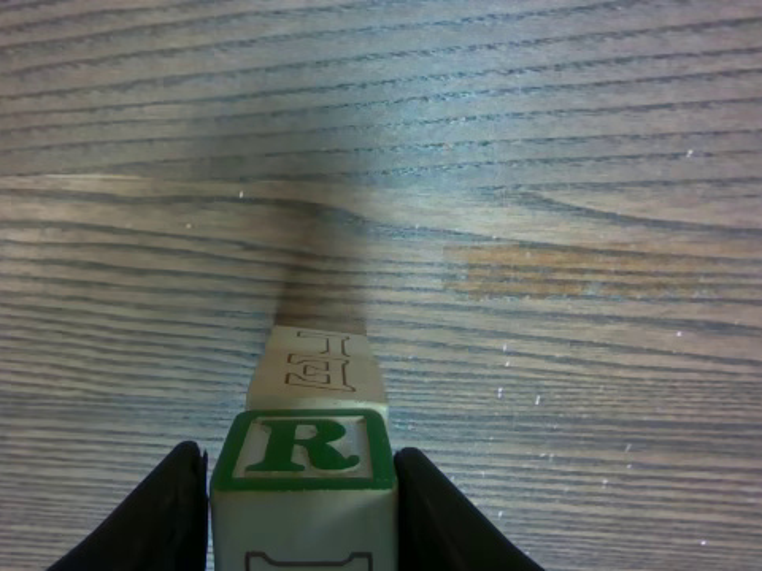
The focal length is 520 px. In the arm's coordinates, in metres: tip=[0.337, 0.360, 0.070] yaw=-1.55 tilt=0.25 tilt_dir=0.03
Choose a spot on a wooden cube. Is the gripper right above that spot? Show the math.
Wooden cube: pixel (304, 484)
Going straight down, the gripper lands at: (310, 472)
Error right in the picture ≈ -0.001 m
Error up in the picture ≈ 0.005 m (measured in the arm's xy plane; from this camera angle, the point appears below the landing spot)
Picture right, in the arm's axes = (cos(yaw), sin(yaw)) = (cos(-1.55), sin(-1.55)) = (0.021, -1.000)
Picture up, in the arm's axes = (-sin(yaw), cos(yaw)) = (1.000, 0.021)
Move = error right × picture right + error up × picture up = -0.001 × (0.021, -1.000) + 0.005 × (1.000, 0.021) = (0.005, 0.001) m
New position = tip + move = (0.337, 0.360) + (0.005, 0.001) = (0.342, 0.361) m
Length of the move = √(0.005² + 0.001²) = 0.005 m
Lined up (within 0.02 m)? 0.005 < 0.02, so yes
